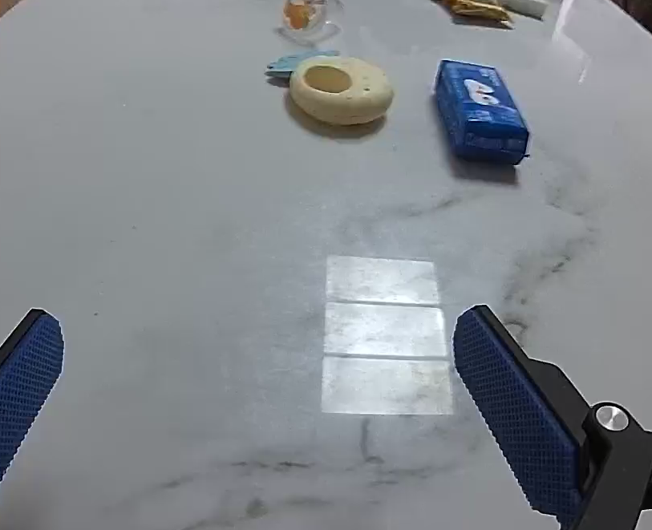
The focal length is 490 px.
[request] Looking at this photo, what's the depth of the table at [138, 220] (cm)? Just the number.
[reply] 20.7
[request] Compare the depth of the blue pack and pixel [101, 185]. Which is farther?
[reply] blue pack
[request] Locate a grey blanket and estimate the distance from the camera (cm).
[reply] Not visible.
